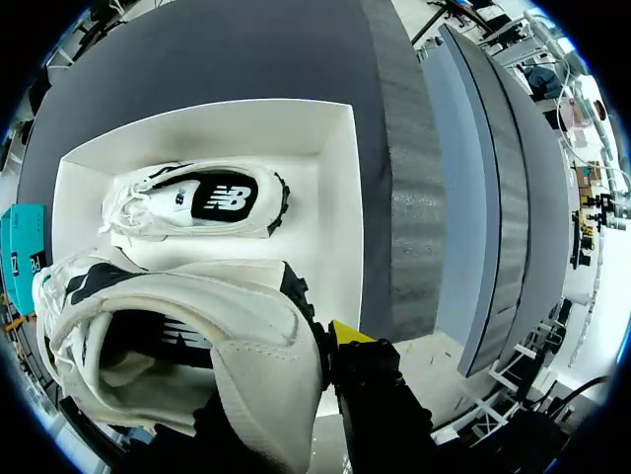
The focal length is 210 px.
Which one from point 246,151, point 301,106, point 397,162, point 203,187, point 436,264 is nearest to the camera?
point 301,106

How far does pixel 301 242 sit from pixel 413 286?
0.212 metres

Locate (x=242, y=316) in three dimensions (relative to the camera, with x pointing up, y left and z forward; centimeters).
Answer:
(-2.7, 2.6, 7.0)

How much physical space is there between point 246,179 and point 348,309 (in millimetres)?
181

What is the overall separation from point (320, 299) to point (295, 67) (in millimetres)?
385

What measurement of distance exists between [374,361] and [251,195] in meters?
0.213

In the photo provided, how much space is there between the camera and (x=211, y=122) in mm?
160

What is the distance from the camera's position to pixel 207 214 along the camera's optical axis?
0.753 feet

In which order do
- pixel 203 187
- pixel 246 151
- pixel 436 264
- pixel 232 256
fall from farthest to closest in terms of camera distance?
1. pixel 436 264
2. pixel 232 256
3. pixel 246 151
4. pixel 203 187

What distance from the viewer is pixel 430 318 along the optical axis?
13.65 inches

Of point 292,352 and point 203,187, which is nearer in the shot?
point 292,352

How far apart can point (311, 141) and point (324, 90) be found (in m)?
0.139

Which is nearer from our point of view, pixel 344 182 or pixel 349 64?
pixel 344 182

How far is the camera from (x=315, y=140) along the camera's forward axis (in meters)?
0.228

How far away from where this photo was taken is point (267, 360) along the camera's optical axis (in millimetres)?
61

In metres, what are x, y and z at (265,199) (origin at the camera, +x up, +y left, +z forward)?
(0.037, 0.042, 0.176)

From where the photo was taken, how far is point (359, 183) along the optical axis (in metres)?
0.151

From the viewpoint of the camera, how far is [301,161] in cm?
28.0

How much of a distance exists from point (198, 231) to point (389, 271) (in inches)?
11.03

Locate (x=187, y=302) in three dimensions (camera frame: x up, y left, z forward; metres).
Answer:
(-0.023, 0.047, 0.066)

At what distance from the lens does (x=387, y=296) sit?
0.323 metres

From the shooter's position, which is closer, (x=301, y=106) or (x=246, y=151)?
(x=301, y=106)

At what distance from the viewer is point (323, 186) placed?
26.1 centimetres
